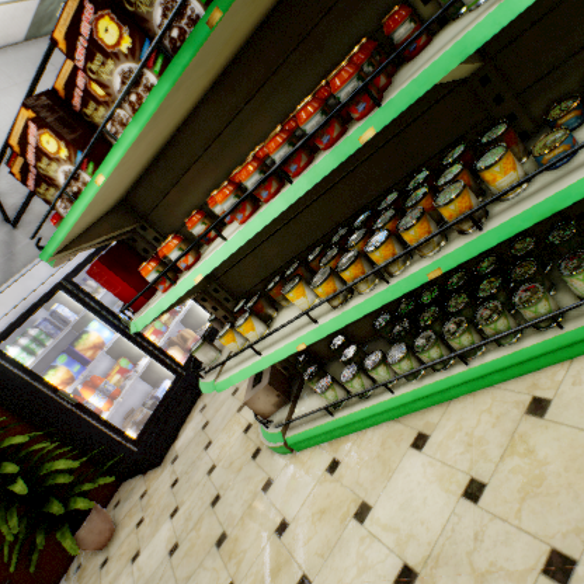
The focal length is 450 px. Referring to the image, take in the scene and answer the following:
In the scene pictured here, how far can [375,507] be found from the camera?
84.9 inches

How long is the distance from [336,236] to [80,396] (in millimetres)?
3891

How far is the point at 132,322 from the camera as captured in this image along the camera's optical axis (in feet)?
9.37

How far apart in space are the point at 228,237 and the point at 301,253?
0.69 metres

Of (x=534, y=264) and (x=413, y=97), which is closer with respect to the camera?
(x=413, y=97)

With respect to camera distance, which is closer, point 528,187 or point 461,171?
point 528,187

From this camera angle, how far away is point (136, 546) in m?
3.93

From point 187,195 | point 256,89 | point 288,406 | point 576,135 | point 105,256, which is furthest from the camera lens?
point 288,406

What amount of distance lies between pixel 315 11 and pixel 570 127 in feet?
3.74

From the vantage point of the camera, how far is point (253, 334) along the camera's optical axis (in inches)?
106

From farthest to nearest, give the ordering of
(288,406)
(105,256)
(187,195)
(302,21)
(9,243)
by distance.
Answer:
1. (9,243)
2. (288,406)
3. (105,256)
4. (187,195)
5. (302,21)

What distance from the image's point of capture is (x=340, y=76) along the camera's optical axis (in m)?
1.50

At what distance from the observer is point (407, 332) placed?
2411 mm

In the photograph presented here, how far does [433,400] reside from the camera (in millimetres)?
2293

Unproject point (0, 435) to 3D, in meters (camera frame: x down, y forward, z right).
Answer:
(1.47, 4.94, -2.95)

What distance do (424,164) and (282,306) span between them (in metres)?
1.25

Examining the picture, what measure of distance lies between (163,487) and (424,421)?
3.04 metres

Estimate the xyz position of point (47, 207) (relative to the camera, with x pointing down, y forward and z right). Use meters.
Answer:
(-1.15, 6.36, -3.25)

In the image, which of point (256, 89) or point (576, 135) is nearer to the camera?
point (576, 135)

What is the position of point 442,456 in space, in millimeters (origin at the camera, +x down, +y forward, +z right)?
(763, 2041, 709)

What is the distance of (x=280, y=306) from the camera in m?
2.92

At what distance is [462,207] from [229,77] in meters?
1.29

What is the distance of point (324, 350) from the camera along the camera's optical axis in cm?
320
